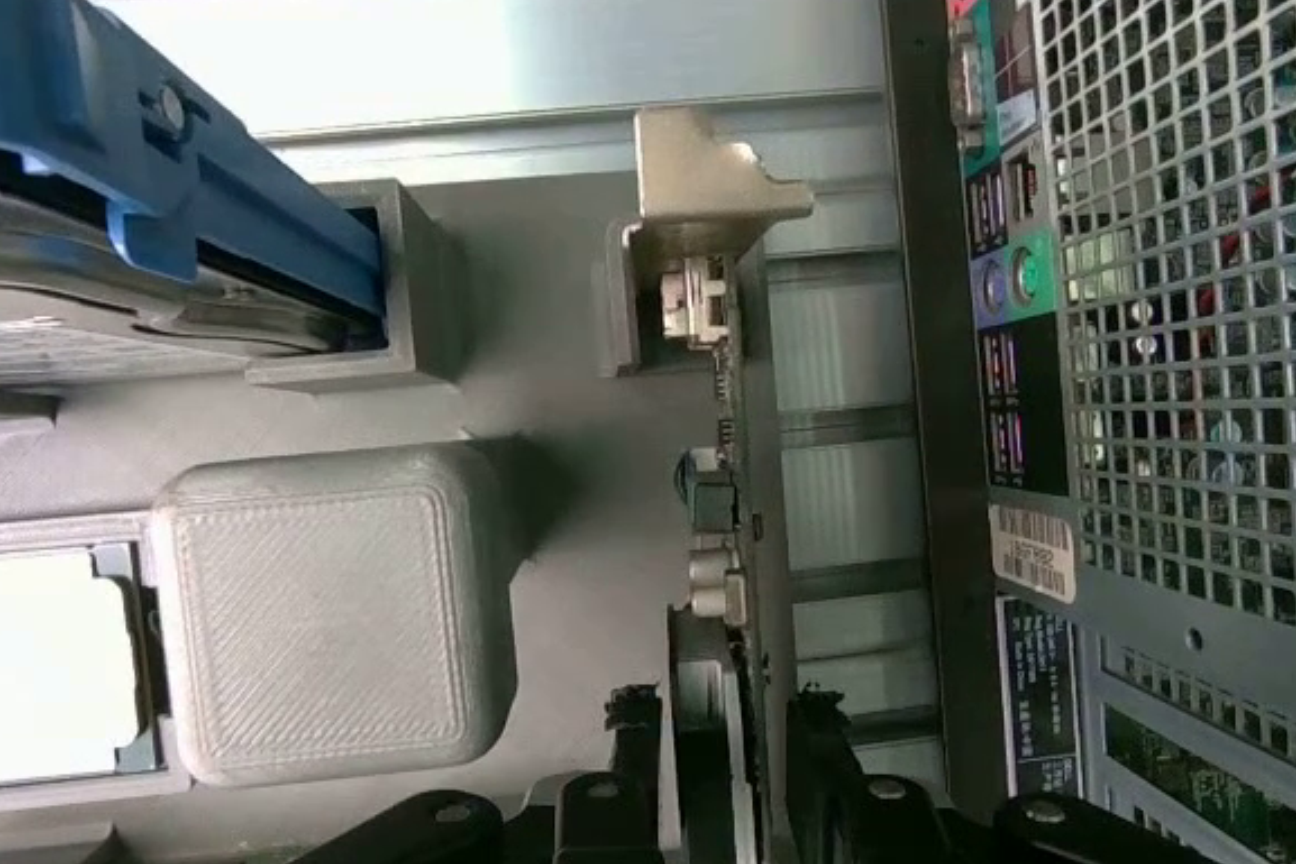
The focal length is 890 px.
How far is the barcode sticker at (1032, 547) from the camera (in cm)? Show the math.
Physical span ≈ 1.8 cm
Edges: (1032, 510), (1032, 591)
Apparent span = 591 - 510 = 81 px
Depth = focal length × physical span / apparent span = 890 × 1.8 / 81 = 19.8 cm
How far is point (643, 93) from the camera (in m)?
0.22
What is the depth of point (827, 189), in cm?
22.2
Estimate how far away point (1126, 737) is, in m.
0.20
